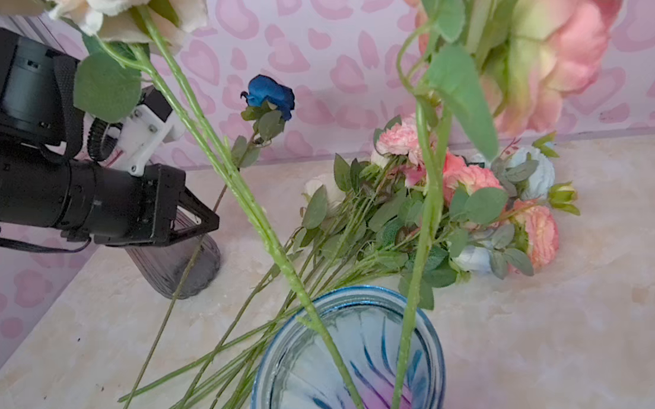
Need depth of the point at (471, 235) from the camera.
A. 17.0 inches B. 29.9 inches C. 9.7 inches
A.
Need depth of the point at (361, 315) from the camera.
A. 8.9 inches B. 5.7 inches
A.
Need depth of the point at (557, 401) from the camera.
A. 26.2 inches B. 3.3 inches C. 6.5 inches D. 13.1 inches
D.
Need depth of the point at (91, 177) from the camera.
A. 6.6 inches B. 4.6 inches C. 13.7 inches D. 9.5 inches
C.
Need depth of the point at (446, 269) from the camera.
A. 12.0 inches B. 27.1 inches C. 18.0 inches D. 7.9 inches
C.
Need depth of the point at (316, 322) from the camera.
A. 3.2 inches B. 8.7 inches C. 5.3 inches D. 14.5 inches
B.
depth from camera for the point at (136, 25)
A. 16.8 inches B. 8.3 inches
B.
